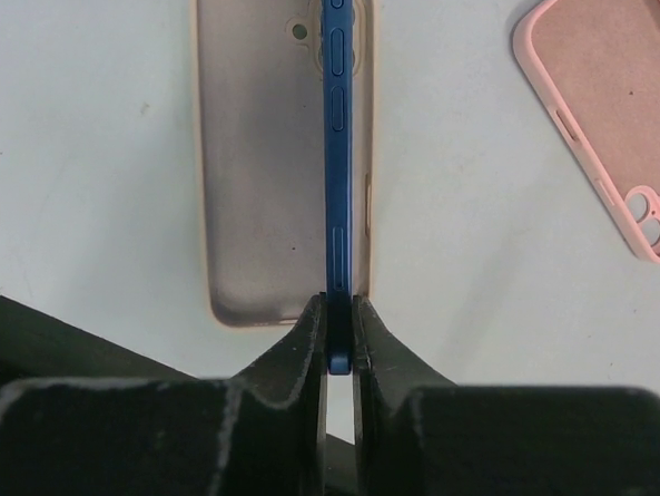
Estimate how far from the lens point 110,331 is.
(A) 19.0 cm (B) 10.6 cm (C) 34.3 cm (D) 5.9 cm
(A) 19.0 cm

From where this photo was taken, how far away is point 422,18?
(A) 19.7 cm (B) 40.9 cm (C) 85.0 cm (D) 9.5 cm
(A) 19.7 cm

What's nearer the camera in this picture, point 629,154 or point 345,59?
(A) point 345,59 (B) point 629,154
(A) point 345,59

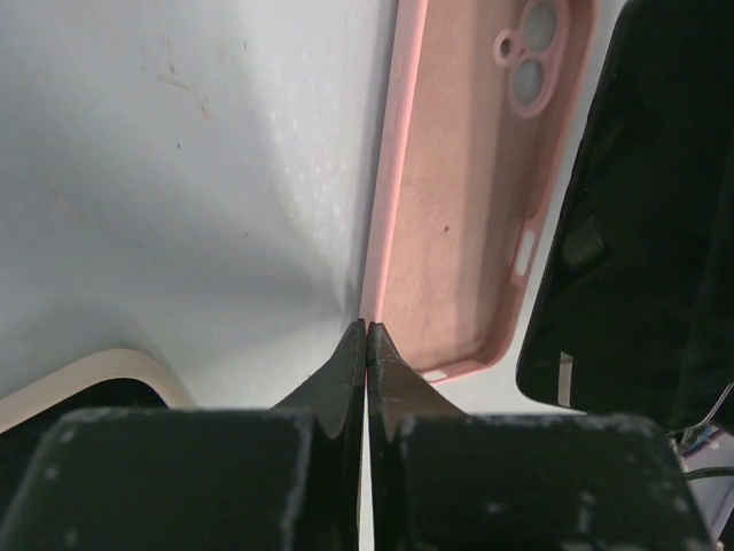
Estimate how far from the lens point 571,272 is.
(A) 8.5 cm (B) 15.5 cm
(B) 15.5 cm

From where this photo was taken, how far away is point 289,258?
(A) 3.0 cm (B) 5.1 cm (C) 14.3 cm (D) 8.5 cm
(C) 14.3 cm

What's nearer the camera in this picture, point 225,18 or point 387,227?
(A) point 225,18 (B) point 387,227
(A) point 225,18

